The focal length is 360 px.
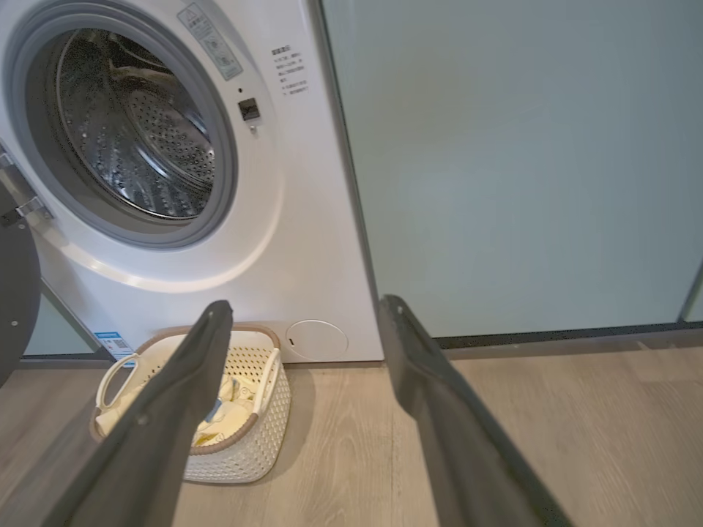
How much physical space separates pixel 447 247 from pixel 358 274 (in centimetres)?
12.7

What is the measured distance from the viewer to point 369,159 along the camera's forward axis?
42.5cm

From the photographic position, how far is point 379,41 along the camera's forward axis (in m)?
0.352

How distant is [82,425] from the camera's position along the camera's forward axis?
0.689m

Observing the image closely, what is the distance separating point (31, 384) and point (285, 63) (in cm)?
103.9

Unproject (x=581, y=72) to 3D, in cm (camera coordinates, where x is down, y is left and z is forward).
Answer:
(-18.5, -22.1, 36.5)

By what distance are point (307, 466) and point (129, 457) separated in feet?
1.832

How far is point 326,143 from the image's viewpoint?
41.5cm

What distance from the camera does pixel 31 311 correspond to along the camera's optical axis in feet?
1.607

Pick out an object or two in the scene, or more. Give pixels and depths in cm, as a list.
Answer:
- basket [257, 432]: 47.1 cm
- cabinet [535, 147]: 41.1 cm

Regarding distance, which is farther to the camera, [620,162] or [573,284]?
[573,284]

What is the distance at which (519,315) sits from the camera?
1.852ft

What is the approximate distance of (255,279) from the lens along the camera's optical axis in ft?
1.810

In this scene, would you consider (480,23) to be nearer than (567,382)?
Yes

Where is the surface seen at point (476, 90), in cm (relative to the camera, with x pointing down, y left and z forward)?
(-17.5, -12.6, 37.7)

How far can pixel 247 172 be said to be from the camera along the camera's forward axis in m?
0.460

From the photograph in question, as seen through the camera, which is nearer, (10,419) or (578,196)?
(578,196)

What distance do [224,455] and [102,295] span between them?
1.265 ft
